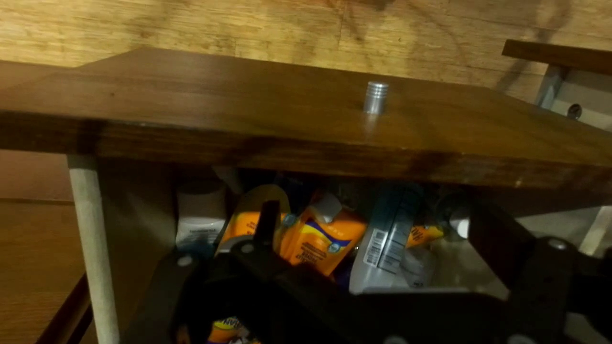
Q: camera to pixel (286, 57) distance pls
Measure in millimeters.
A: 1045 mm
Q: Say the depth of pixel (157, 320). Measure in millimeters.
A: 85 mm
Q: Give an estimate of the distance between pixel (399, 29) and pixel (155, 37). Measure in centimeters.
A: 70.6 cm
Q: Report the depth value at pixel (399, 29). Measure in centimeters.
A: 105.1 cm
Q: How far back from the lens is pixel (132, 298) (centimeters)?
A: 21.3 cm
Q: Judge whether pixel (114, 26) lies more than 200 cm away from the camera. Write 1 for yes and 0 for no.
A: 0
